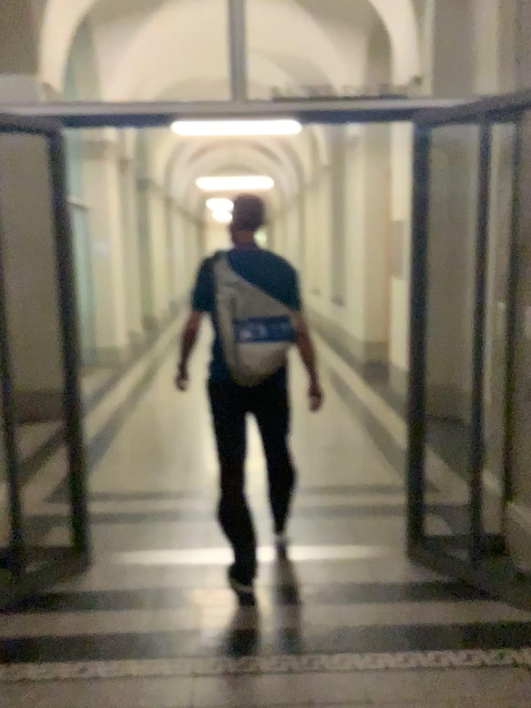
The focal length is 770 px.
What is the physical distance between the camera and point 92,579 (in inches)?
141

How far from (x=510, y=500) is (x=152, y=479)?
233 centimetres

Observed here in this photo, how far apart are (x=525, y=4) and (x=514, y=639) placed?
2.81 meters

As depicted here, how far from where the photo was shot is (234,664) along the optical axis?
282 cm

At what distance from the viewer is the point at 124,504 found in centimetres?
456

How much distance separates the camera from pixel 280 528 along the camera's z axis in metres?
3.58

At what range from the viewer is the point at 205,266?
140 inches

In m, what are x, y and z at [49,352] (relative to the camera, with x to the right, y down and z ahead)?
(-1.20, -0.01, 4.27)

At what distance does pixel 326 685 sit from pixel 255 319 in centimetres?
154

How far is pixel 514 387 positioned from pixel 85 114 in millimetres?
2386

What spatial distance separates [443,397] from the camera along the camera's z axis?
3758 mm

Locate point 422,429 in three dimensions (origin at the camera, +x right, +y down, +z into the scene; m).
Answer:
(0.77, 0.38, 3.81)

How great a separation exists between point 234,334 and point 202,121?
1031 millimetres

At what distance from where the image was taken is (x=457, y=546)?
368cm

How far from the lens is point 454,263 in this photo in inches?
146

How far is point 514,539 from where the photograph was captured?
11.4 ft

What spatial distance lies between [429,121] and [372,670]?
91.7 inches

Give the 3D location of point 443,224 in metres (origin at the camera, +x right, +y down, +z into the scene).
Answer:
(0.84, -0.61, 3.65)
